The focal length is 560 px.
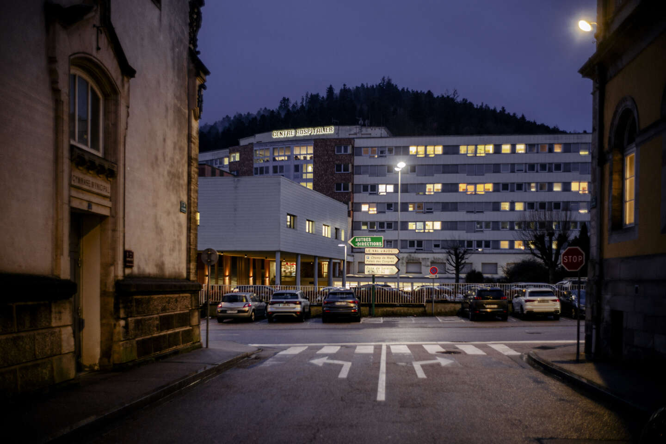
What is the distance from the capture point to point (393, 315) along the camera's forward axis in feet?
110

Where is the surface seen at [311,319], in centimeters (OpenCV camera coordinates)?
(-117, 542, 3112)

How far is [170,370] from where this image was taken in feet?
37.1

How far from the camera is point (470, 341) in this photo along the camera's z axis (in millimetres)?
18672

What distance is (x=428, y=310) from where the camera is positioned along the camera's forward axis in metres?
33.5

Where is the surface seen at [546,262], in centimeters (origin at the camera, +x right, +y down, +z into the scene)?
(1852, 347, 4850)

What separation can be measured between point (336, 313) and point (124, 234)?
17363 millimetres

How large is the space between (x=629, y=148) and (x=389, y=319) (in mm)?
18931

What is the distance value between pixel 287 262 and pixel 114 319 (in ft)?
172

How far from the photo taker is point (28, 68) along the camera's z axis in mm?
8461

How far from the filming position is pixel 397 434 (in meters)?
6.78

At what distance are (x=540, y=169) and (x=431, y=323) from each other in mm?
52235

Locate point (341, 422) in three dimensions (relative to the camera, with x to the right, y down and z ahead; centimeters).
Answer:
(11, 266, 741)

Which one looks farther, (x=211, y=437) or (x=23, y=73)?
(x=23, y=73)

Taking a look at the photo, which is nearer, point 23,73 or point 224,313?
point 23,73

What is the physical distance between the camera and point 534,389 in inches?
394

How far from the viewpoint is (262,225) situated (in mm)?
43188

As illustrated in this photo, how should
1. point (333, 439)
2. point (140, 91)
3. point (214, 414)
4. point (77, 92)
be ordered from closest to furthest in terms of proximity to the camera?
1. point (333, 439)
2. point (214, 414)
3. point (77, 92)
4. point (140, 91)

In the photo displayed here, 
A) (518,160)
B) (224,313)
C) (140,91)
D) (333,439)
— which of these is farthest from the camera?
(518,160)

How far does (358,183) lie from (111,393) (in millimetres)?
68208

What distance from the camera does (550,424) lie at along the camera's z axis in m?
7.40

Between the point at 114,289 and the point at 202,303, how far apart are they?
76.1ft

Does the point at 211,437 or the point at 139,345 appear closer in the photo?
the point at 211,437
